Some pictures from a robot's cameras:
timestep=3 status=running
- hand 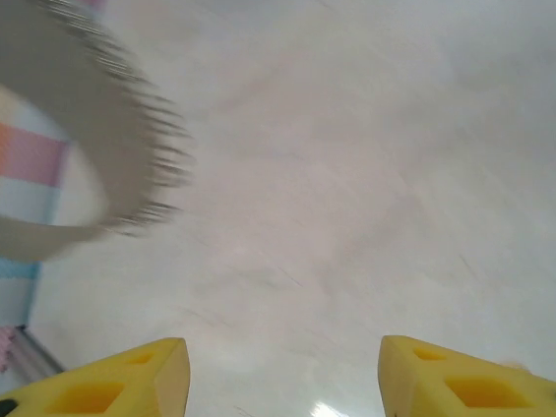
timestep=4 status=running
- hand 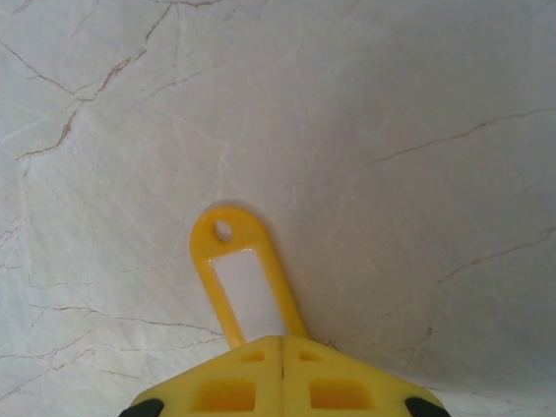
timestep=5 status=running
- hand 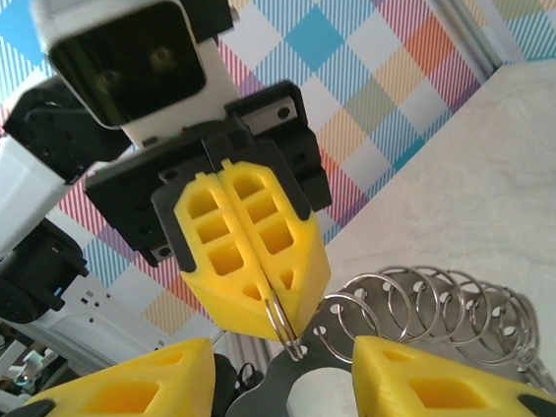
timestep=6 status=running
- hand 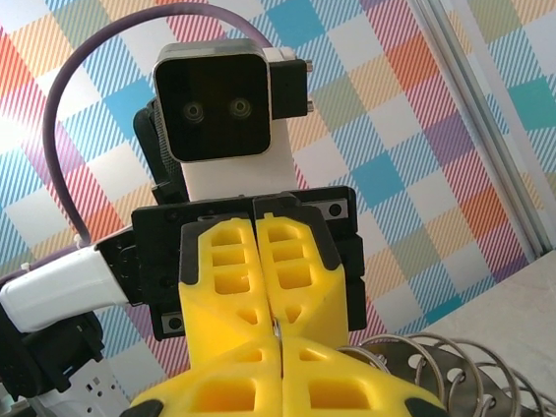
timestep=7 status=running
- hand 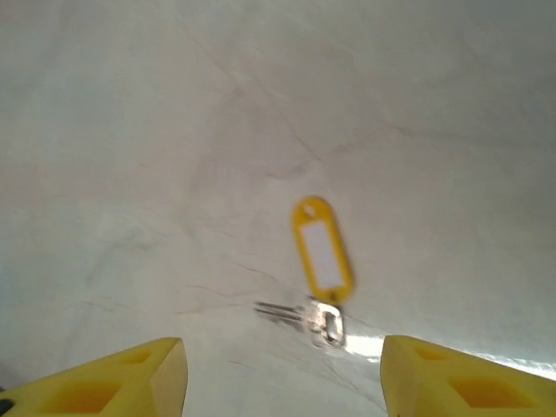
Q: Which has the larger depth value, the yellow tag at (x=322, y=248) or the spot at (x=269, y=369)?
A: spot at (x=269, y=369)
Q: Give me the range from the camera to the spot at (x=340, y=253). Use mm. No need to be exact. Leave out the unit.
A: 169
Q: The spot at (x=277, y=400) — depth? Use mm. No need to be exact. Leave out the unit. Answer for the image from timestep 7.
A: 203
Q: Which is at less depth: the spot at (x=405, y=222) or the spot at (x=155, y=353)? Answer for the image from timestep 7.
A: spot at (x=155, y=353)
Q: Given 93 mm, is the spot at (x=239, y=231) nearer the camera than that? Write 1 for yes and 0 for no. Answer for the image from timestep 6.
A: 0
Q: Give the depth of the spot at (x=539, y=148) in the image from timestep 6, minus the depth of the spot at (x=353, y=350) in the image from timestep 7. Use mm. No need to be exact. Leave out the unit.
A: 541
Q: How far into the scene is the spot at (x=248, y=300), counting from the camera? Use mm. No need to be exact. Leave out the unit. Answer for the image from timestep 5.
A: 123
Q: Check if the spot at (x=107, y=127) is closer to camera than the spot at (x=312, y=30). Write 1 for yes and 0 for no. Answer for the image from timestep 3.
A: 1
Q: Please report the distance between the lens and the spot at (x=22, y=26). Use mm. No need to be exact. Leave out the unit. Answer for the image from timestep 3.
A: 160
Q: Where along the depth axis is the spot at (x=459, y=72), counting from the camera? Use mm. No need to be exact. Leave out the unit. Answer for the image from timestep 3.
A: 248
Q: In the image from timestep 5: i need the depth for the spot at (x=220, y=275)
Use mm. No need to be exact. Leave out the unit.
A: 129
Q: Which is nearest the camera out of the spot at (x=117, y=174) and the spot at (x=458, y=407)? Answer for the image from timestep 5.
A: spot at (x=458, y=407)
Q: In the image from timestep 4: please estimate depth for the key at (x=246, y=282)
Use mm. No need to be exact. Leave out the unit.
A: 97
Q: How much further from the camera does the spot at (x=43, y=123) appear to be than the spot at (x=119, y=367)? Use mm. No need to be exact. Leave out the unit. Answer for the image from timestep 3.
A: 619
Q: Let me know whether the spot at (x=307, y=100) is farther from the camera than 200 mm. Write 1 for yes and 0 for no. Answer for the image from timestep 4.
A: 0
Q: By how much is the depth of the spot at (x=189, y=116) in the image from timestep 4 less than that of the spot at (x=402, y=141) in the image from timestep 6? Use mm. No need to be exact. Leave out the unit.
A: 702
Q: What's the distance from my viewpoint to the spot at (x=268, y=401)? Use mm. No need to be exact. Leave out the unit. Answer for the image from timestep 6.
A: 63
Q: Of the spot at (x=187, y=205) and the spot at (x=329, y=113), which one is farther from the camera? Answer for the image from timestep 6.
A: spot at (x=329, y=113)
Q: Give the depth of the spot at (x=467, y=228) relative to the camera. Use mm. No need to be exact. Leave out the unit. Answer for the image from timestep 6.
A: 824
